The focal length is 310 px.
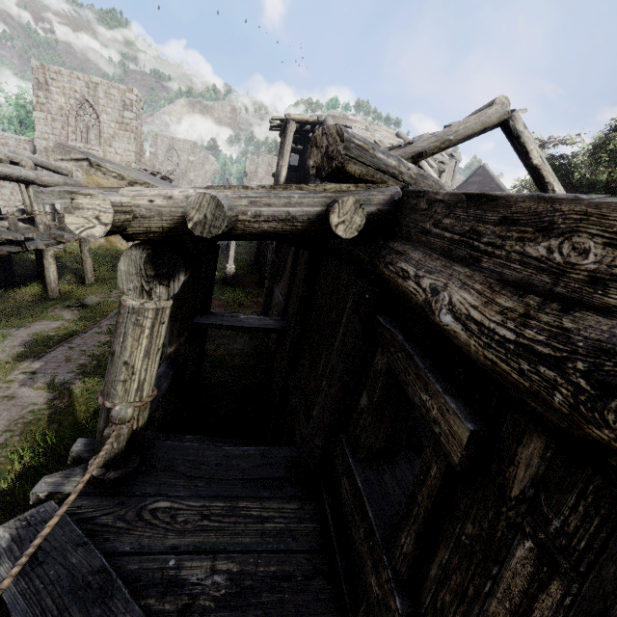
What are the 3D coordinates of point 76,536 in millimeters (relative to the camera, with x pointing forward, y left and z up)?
(2422, 1820, -1790)

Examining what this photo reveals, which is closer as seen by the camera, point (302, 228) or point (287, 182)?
point (302, 228)

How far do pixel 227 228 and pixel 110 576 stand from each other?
8.65 ft

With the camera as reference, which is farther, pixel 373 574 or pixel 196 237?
pixel 196 237

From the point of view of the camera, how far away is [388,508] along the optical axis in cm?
222

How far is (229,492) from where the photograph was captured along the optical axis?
309 cm

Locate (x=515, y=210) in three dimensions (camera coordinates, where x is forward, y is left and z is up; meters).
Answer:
(1.41, -0.94, 0.45)

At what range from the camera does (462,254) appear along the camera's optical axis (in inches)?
68.2

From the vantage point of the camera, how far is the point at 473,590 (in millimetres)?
1347

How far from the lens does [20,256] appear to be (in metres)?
18.2

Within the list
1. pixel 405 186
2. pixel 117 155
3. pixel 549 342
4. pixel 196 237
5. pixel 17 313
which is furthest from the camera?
pixel 117 155

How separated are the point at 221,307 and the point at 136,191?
45.3 ft

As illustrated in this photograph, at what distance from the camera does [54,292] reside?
13.4m

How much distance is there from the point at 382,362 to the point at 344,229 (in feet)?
3.64

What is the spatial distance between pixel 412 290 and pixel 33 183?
1593 cm

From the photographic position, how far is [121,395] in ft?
9.52

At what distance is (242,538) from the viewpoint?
2.69 m

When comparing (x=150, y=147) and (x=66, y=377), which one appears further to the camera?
(x=150, y=147)

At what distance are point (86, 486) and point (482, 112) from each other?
392 inches

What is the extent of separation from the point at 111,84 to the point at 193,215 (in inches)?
1068

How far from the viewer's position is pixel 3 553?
226cm

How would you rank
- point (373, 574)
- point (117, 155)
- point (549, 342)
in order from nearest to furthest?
point (549, 342)
point (373, 574)
point (117, 155)

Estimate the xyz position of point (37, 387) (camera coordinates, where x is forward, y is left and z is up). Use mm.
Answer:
(7176, 6312, -1828)
